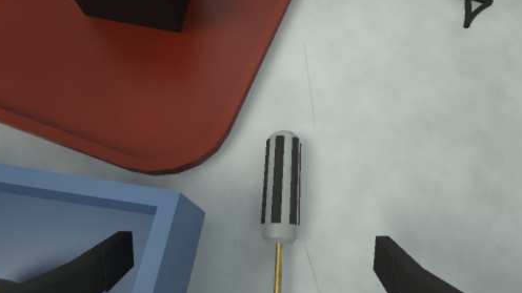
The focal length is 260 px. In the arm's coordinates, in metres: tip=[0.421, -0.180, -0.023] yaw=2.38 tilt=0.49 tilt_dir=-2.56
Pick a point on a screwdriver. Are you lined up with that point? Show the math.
Screwdriver: pixel (280, 223)
Going straight down, the gripper lands at: (252, 249)
Gap right in the image: about 0.013 m
Gap up in the image: about 0.014 m
Image right, in the arm's axes = (cos(yaw), sin(yaw)) = (cos(2.38), sin(2.38)) = (-0.724, 0.690)
Image up, in the arm's axes = (-sin(yaw), cos(yaw)) = (-0.690, -0.724)
Move = gap right * image right + gap up * image up = 0.013 * (-0.724, 0.690) + 0.014 * (-0.690, -0.724) = (-0.019, -0.001) m
Goal = tip + move = (0.421, -0.180) + (-0.019, -0.001) = (0.402, -0.181) m
Length of the move = sqrt((-0.019)^2 + (-0.001)^2) = 0.019 m
Lined up (within 0.02 m)? 0.019 < 0.02, so yes
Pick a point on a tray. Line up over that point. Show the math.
Tray: pixel (138, 64)
Going straight down, the gripper lands at: (252, 249)
Gap right in the image: about -0.081 m
Gap up in the image: about 0.113 m
Image right, in the arm's axes = (cos(yaw), sin(yaw)) = (cos(2.38), sin(2.38)) = (-0.724, 0.690)
Image up, in the arm's axes = (-sin(yaw), cos(yaw)) = (-0.690, -0.724)
Move = gap right * image right + gap up * image up = -0.081 * (-0.724, 0.690) + 0.113 * (-0.690, -0.724) = (-0.019, -0.138) m
Goal = tip + move = (0.421, -0.180) + (-0.019, -0.138) = (0.402, -0.318) m
Length of the move = sqrt((-0.019)^2 + (-0.138)^2) = 0.139 m
Lined up to begin with (within 0.02 m)? 0.139 >= 0.02, so no
